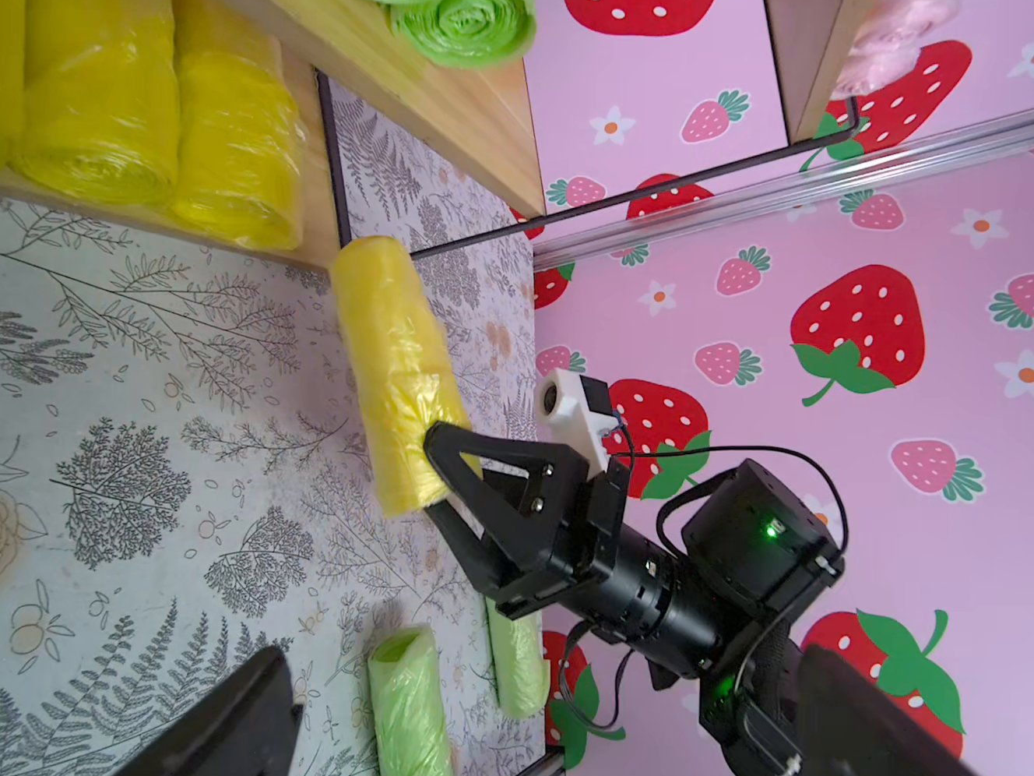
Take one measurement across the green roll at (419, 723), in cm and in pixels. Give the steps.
Physical size ~ 4.6 cm
Opposite edges: (375, 728), (445, 721)
Size in pixels = sqrt((445 - 375)**2 + (728 - 721)**2) = 70 px
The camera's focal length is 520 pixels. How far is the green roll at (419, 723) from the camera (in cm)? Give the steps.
Depth = focal length * physical size / size in pixels = 520 * 4.6 / 70 = 34.2 cm
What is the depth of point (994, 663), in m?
0.557
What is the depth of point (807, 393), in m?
0.718
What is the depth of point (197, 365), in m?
0.289
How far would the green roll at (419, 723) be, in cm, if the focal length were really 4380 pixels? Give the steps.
Depth = focal length * physical size / size in pixels = 4380 * 4.6 / 70 = 287.8 cm
